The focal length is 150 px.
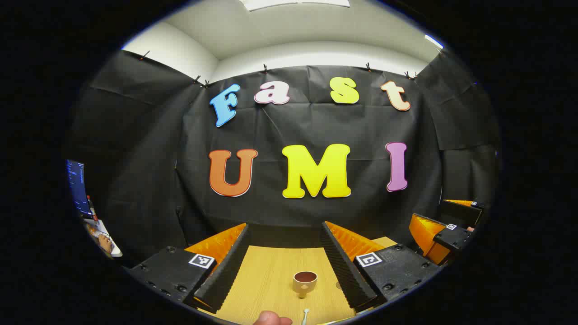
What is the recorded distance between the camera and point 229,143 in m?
0.75

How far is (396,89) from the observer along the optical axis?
0.66m

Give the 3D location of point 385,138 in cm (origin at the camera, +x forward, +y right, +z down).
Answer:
(65.4, 54.0, -18.0)

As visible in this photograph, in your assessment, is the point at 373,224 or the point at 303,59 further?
the point at 303,59

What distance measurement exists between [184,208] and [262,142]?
63.7 centimetres

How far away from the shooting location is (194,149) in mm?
713

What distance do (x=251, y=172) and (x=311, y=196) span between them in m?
0.33

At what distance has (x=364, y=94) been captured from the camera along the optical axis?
2.347 feet

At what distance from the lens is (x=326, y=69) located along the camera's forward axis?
2.444ft

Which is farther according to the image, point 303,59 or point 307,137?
point 303,59

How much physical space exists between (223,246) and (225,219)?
2.248ft

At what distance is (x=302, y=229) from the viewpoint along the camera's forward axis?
0.66 metres

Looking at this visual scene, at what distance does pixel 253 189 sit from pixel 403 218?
0.87 meters

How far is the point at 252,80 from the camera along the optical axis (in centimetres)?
81.5

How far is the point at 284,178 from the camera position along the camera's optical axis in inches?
27.20

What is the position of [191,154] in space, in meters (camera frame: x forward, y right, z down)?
(0.699, -0.555, -0.081)

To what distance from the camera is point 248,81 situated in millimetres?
819

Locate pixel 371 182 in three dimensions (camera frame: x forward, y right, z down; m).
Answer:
(0.642, 0.423, 0.090)

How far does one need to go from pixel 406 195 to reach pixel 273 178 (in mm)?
742

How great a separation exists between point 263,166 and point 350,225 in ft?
1.83

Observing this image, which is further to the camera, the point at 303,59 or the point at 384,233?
the point at 303,59
